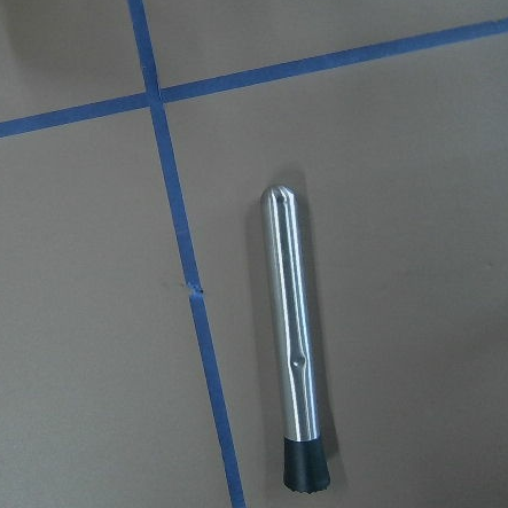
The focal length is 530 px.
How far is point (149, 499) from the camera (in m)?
0.392
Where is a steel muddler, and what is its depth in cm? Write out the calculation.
Location: (294, 337)
Edges: (283, 186), (307, 491)
Size in pixels = sqrt((307 - 283)^2 + (491 - 186)^2) = 306 px
Real size ≈ 21.2 cm
Distance from the camera = focal length * real size / size in pixels = 530 * 21.2 / 306 = 36.7 cm
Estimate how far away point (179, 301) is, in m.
0.377
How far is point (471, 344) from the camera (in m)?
0.381
